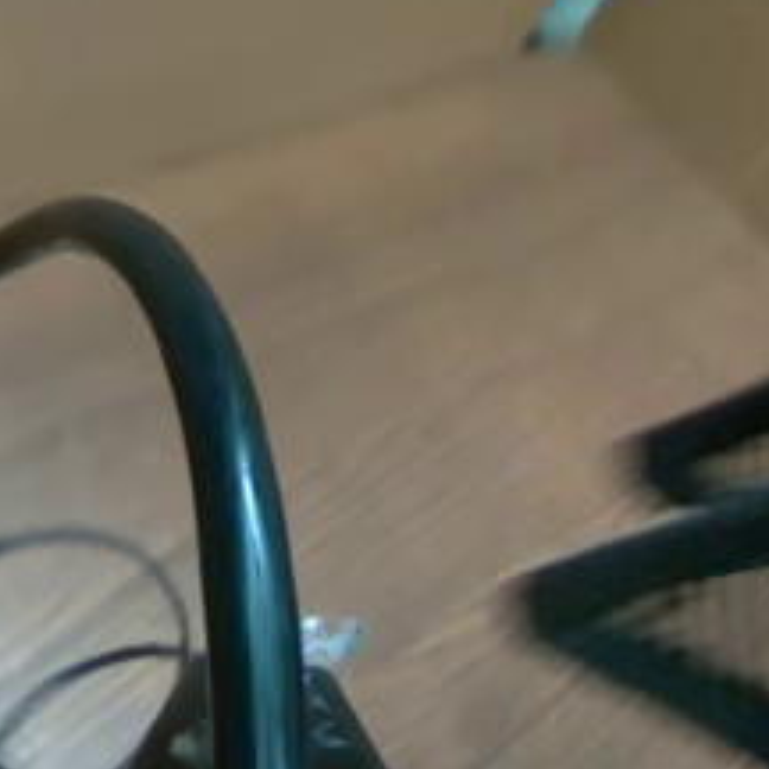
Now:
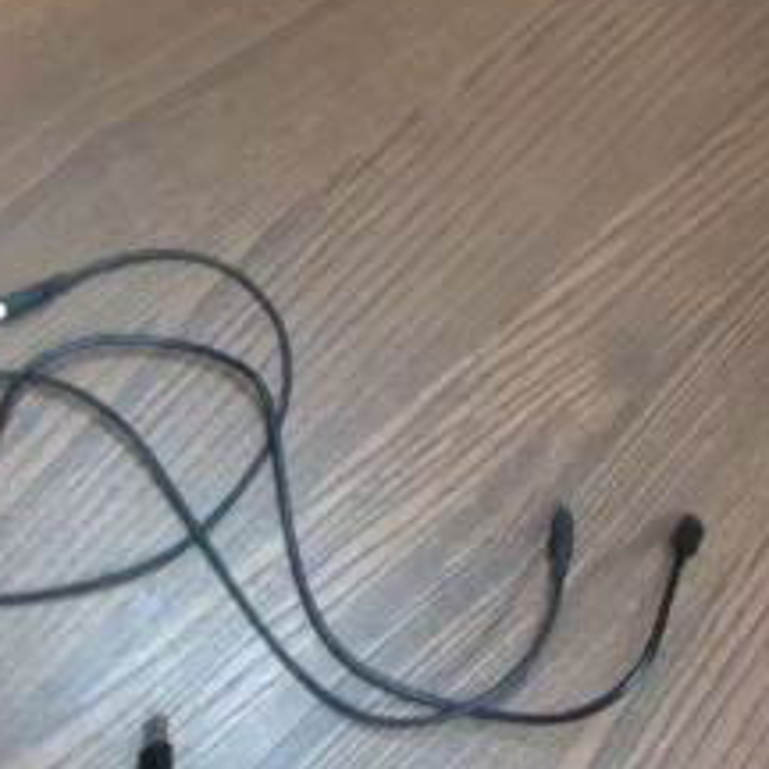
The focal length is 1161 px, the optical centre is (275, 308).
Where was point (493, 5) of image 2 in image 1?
[411, 379]
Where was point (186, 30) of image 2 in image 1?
[150, 346]
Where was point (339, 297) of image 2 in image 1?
hidden
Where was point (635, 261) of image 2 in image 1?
[502, 626]
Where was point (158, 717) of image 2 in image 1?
out of view
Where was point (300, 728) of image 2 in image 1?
out of view
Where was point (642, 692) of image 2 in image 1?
out of view
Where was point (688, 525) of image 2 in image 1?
out of view
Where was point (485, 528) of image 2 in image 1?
out of view
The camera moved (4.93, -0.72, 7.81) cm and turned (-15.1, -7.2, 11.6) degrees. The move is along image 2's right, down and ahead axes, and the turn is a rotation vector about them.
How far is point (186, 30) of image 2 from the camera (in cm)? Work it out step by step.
Match in image 1: (150, 346)
Lens distortion: small
Corrected for the turn = (150, 346) rotated by (15.1, 7.2, -11.6) degrees = (274, 48)
Shift in x = 274 - 186 = 88 px
Pixels from centre = 274 - 275 = -1 px
Depth = (focal length * move right - pixels from centre * move ahead) / shift = (1161 * 4.93 - (-1) * 7.81) / 88 = (5723.73 - (-7.81)) / 88 = 5731.54 / 88 = 65.1 cm
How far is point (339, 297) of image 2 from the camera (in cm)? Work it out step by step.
Match in image 1: hidden, so can't triangulate
Depth ≈ 60.1 cm
